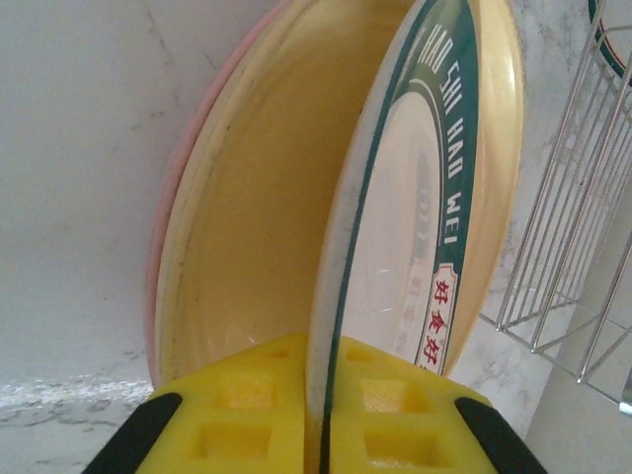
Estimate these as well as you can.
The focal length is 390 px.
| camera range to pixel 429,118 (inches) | 6 |
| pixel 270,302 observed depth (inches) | 5 |
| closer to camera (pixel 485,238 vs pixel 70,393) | pixel 70,393 |
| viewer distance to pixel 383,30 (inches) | 5 |
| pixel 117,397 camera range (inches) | 5 |
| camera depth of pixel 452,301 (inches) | 8 |
